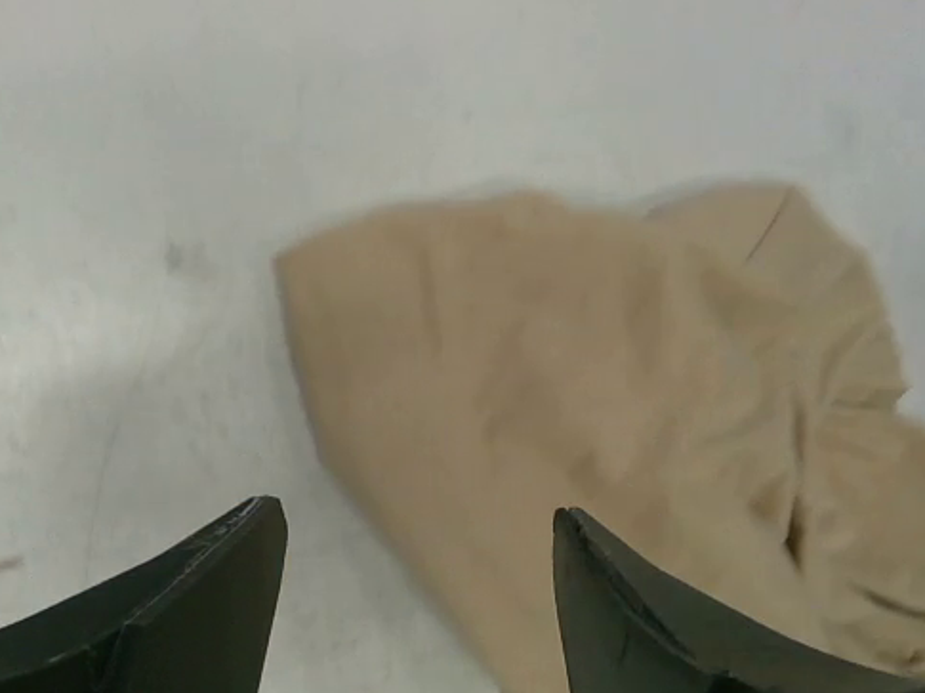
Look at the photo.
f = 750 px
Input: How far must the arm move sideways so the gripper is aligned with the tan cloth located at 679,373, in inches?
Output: Right by 4.9 inches.
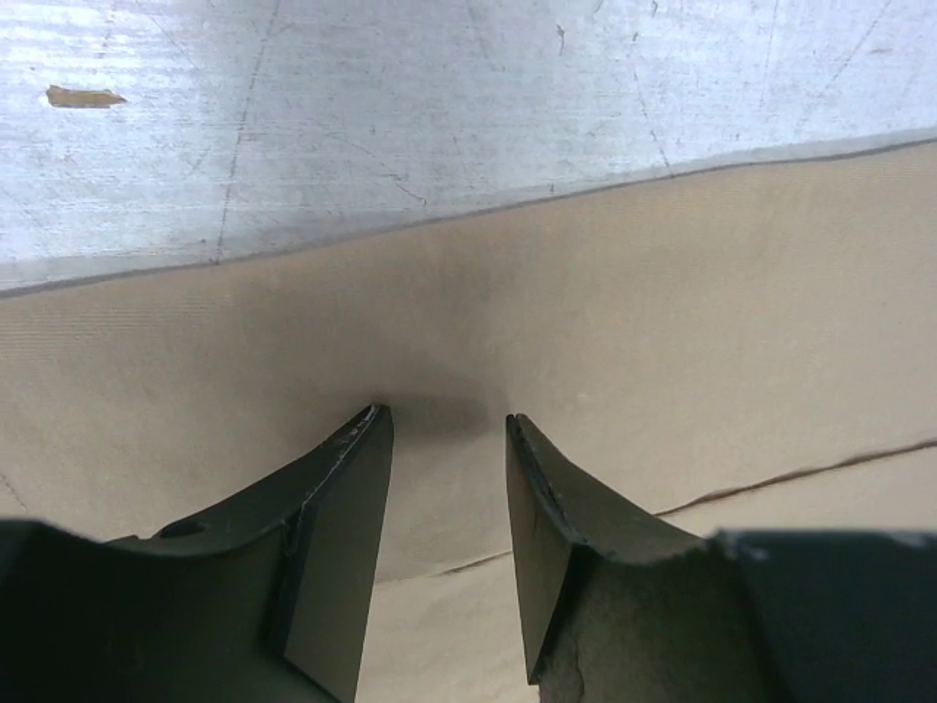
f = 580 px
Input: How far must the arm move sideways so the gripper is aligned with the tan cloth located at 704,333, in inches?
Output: Right by 3.0 inches.
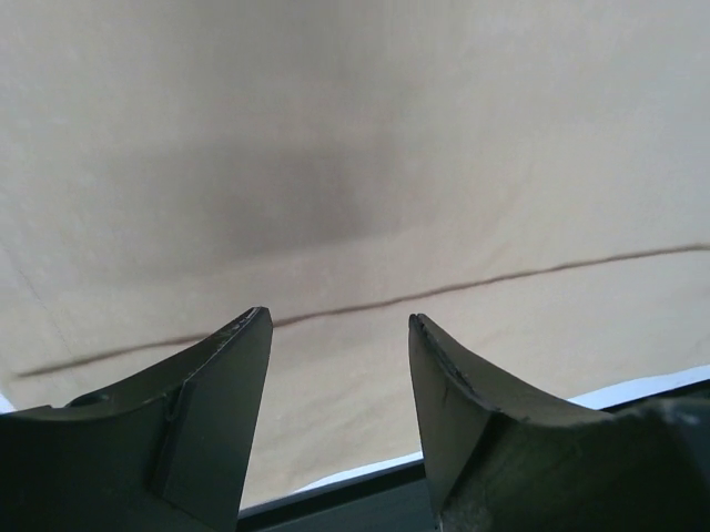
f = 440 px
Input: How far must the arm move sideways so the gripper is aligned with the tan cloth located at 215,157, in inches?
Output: Left by 1.8 inches.
